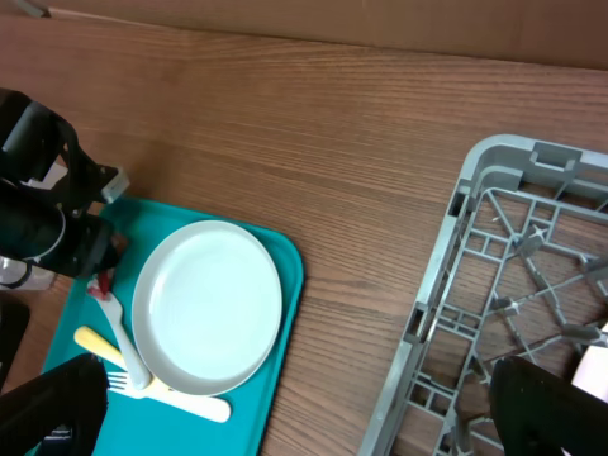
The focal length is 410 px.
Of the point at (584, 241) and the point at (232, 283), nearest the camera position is the point at (584, 241).
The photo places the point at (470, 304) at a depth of 36.9 centimeters.
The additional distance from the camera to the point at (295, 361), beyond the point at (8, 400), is 34.6 centimeters.
